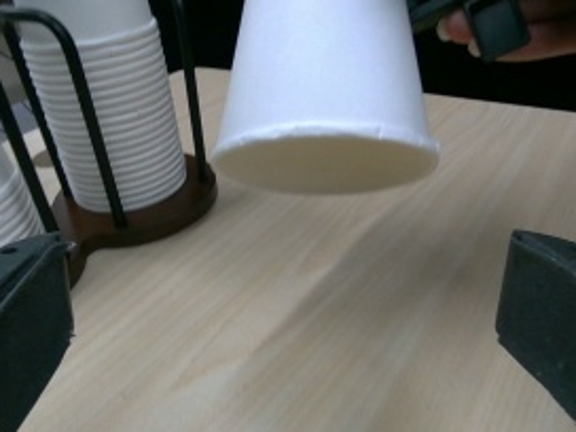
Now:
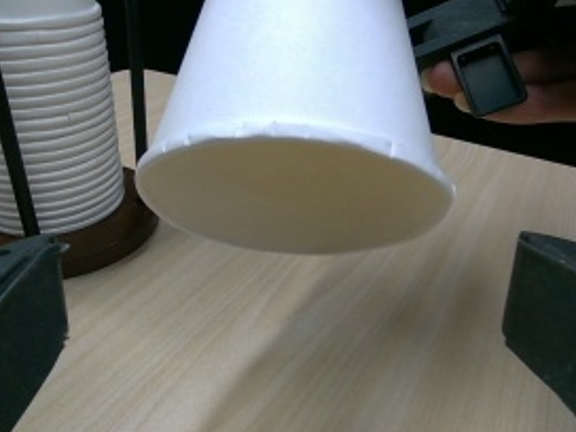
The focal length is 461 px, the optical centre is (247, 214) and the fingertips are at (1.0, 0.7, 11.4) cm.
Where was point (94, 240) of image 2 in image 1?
[162, 213]
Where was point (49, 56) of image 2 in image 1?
[121, 65]
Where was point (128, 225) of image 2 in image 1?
[191, 199]
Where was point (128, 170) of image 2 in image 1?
[189, 156]
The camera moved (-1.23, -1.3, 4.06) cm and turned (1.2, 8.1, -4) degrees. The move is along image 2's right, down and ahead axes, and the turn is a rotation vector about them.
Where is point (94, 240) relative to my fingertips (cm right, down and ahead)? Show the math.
In image 1: (162, 213)
Lens distortion: small
Corrected for the turn = (162, 213) rotated by (-1.2, -8.1, 4) degrees = (92, 214)
Disparity in y = 214 - 240 = -26 px
Pixels from centre = 214 - 214 = 0 px
Depth = (focal length × move down - pixels from centre × move ahead) / disparity = (461 × (-1.3) - 0 × 4.06) / (-26) = (-599.3 - 0) / (-26) = -599.3 / (-26) = 23.0 cm
Right of the camera = (x - centre x) × depth / focal length = (94 - 247) × 23.0 / 461 = -7.6 cm
Down from the camera = (y - centre y) × depth / focal length = (240 - 214) × 23.0 / 461 = 1.3 cm
From the fingertips = (right, down, depth) - fingertips = (-7.6, 1.3, 23.0) - (1.0, 0.7, 11.4) = (-8.6, 0.6, 11.6) cm
Between the fingers? no
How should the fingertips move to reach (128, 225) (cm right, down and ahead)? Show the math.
In image 1: (191, 199)
Lens distortion: small
Corrected for the turn = (191, 199) rotated by (-1.2, -8.1, 4) degrees = (124, 202)
Disparity in y = 202 - 225 = -23 px
Pixels from centre = 202 - 214 = -12 px
Depth = (focal length × move down - pixels from centre × move ahead) / disparity = (461 × (-1.3) - (-12) × 4.06) / (-23) = (-599.3 - (-48.72)) / (-23) = -550.58 / (-23) = 23.9 cm
Right of the camera = (x - centre x) × depth / focal length = (128 - 247) × 23.9 / 461 = -6.2 cm
Down from the camera = (y - centre y) × depth / focal length = (225 - 214) × 23.9 / 461 = 0.6 cm
From the fingertips = (right, down, depth) - fingertips = (-6.2, 0.6, 23.9) - (1.0, 0.7, 11.4) = (-7.2, -0.1, 12.5) cm
Between the fingers? no
